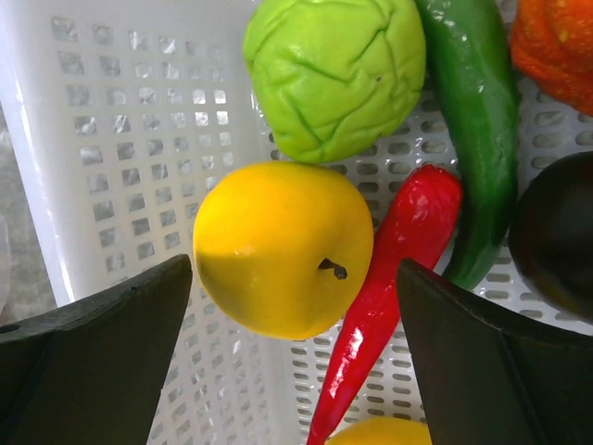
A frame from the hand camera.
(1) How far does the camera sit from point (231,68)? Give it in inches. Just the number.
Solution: 7.1
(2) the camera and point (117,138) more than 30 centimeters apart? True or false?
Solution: false
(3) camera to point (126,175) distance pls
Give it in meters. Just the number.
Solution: 0.141
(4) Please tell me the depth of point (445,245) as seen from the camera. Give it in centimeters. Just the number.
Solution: 16.1
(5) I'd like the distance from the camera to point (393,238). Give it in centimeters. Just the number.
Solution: 16.3
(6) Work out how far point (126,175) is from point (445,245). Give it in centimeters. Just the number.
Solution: 13.6
